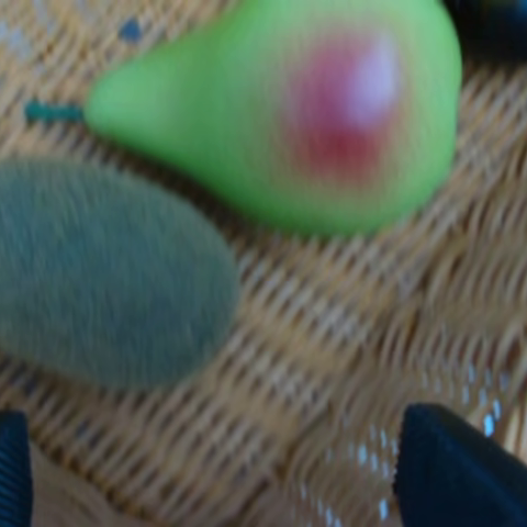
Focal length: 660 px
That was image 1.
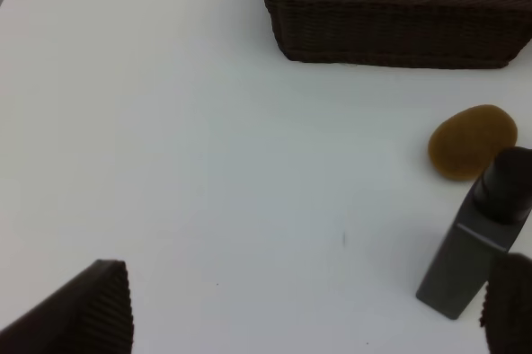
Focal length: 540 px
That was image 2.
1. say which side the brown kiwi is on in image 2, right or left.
Right
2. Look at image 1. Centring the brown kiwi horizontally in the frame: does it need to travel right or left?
Right
